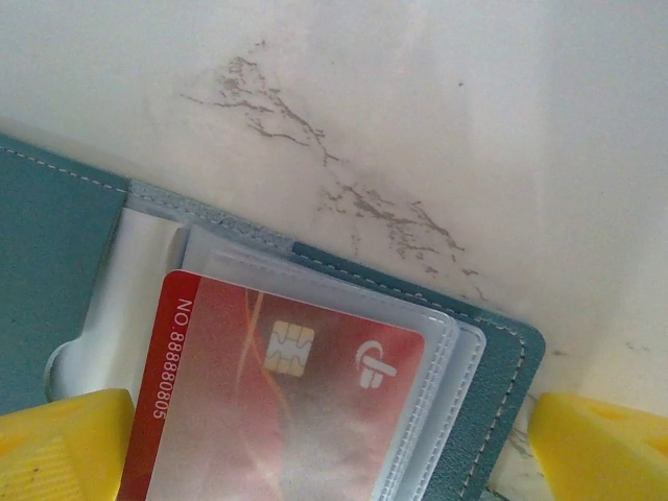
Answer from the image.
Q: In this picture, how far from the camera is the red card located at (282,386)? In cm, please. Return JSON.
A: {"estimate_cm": 8.4}
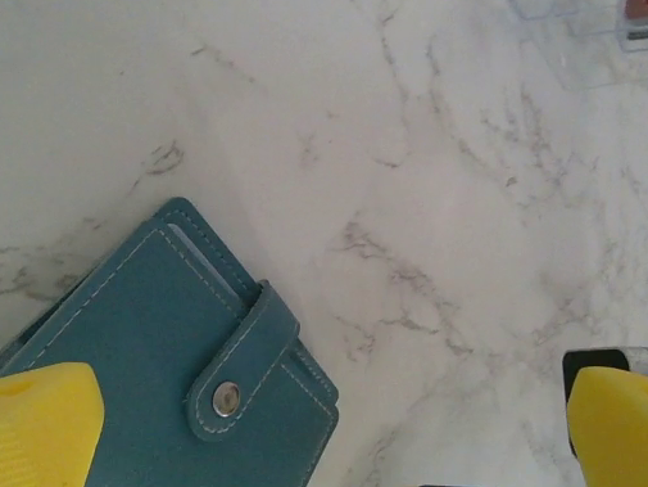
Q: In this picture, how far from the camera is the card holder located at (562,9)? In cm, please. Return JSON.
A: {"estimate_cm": 35.2}
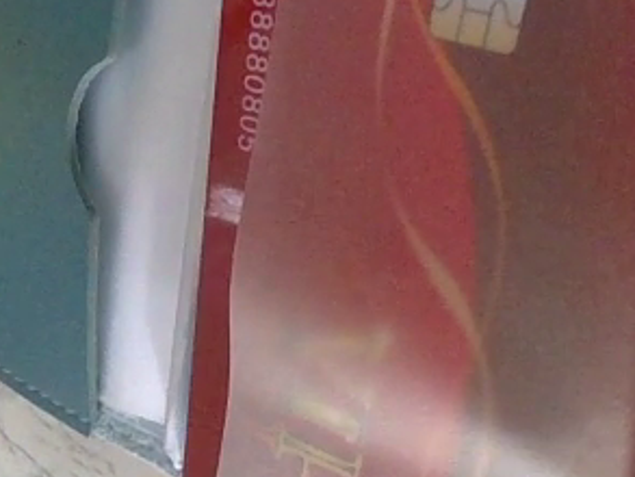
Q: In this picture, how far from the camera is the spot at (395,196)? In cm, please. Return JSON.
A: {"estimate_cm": 8.7}
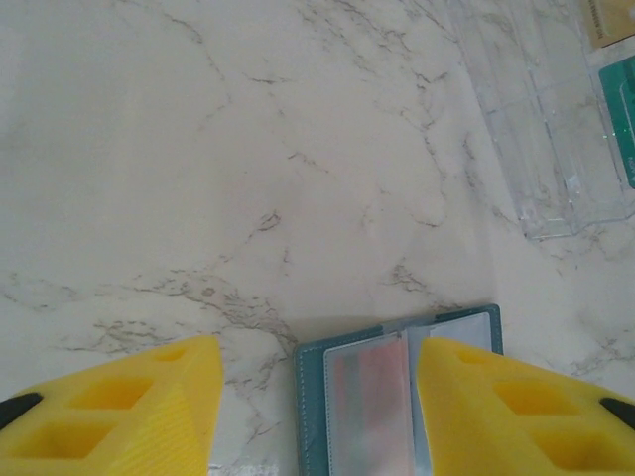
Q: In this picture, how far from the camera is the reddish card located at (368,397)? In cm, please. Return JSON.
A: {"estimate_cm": 20.5}
